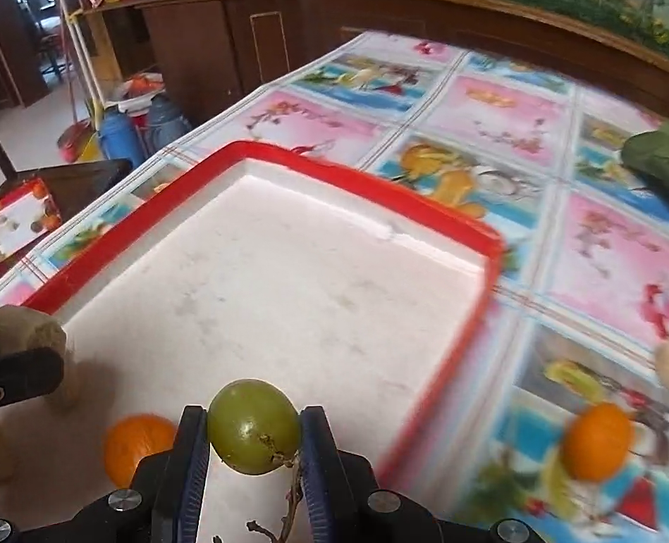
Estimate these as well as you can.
the point at x=569, y=390 distance to camera ... 192 millimeters
Euclidean the point at x=602, y=168–the point at x=224, y=25 ... 1246 millimeters
direct distance the point at x=275, y=141–the point at x=370, y=374 ... 224 millimeters
